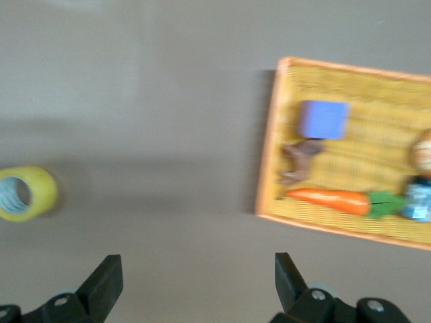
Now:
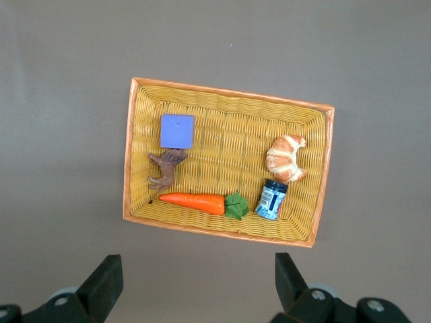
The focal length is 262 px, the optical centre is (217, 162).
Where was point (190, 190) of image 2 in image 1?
[323, 186]
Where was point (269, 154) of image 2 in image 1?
[422, 148]
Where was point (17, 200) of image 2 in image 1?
[128, 191]
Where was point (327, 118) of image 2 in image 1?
out of view
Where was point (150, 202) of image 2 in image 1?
[277, 198]
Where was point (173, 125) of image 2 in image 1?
[323, 112]
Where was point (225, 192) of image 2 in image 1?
[363, 190]
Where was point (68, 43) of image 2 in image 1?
[193, 20]
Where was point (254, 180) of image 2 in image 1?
[395, 177]
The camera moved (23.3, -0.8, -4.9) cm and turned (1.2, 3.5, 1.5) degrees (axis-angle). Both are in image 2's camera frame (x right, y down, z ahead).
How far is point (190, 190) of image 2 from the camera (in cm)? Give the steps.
In image 1: (323, 186)
Lens distortion: small
Corrected for the turn = (323, 186) rotated by (-1.2, -3.5, -1.5) degrees = (306, 188)
Shift in x = 306 - 190 = 116 px
Pixels from centre = 306 - 217 = 89 px
Depth = (focal length · move right - pixels from centre · move ahead) / shift = (262 · 23.3 - 89 · (-4.9)) / 116 = (6104.6 - (-436.1)) / 116 = 6540.7 / 116 = 56.4 cm
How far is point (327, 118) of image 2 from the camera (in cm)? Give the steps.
In image 1: out of view, so can't triangulate
Depth ≈ 49.0 cm
